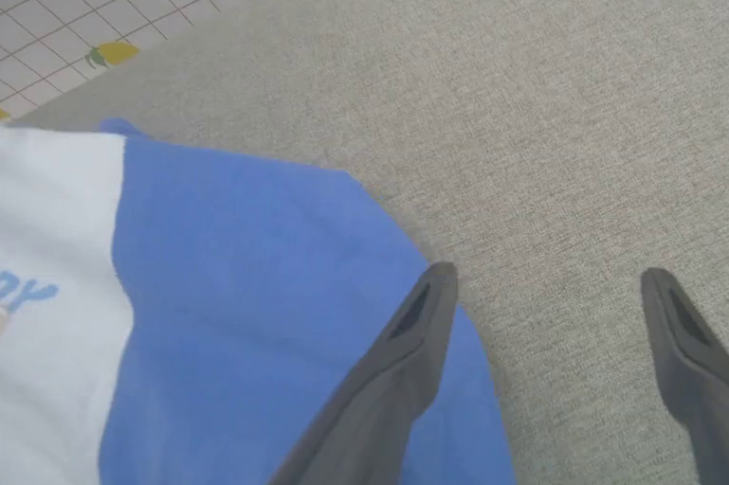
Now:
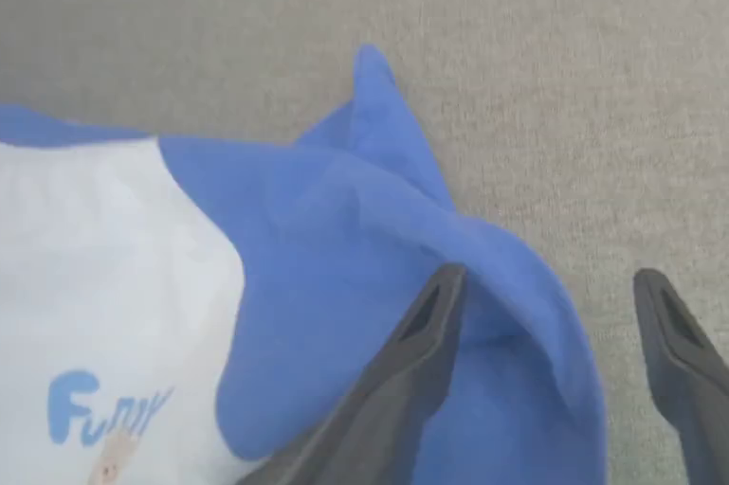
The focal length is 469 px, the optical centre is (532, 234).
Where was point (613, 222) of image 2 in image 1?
[325, 157]
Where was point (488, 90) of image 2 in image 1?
[231, 110]
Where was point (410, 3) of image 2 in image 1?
[178, 80]
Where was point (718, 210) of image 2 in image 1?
[406, 119]
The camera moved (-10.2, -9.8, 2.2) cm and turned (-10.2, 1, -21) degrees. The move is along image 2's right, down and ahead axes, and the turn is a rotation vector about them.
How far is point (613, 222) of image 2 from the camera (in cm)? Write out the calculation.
Match in image 1: (325, 157)
Lens distortion: small
Corrected for the turn = (325, 157) rotated by (10.2, -1, 21) degrees = (362, -9)
Shift in x = 362 − 613 = -251 px
Pixels from centre = 362 − 532 = -170 px
Depth = (focal length × move right − pixels from centre × move ahead) / shift = (469 × (-10.2) − (-170) × 2.2) / (-251) = (-4783.8 − (-374)) / (-251) = -4409.8 / (-251) = 17.6 cm
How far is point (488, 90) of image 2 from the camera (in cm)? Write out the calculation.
Match in image 1: (231, 110)
Lens distortion: small
Corrected for the turn = (231, 110) rotated by (10.2, -1, 21) degrees = (279, -100)
Shift in x = 279 − 488 = -209 px
Pixels from centre = 279 − 532 = -253 px
Depth = (focal length × move right − pixels from centre × move ahead) / shift = (469 × (-10.2) − (-253) × 2.2) / (-209) = (-4783.8 − (-556.6)) / (-209) = -4227.2 / (-209) = 20.2 cm
